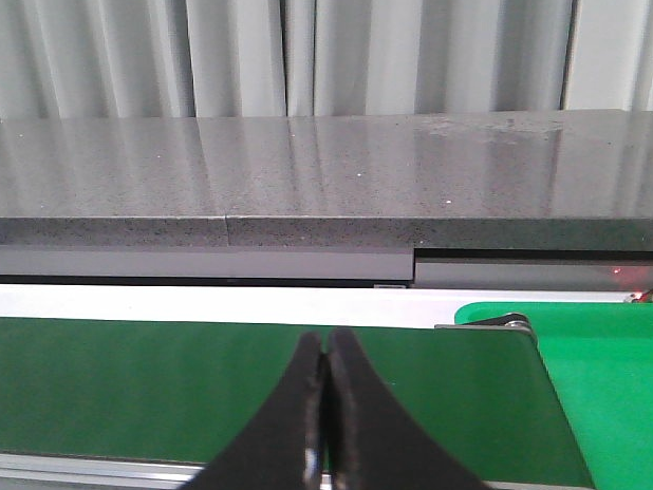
Input: Give me the range from the camera to the point at <137, 119>. Use cm. Leave out the unit.
Output: 119.0
Input: Please estimate how far the point at <8, 282> lies from the point at <454, 35>. Use cm. Leave out the unit.
Output: 93.5
Input: Which one is deeper in the image, the point at <267, 176> or the point at <454, 35>?
Output: point at <454, 35>
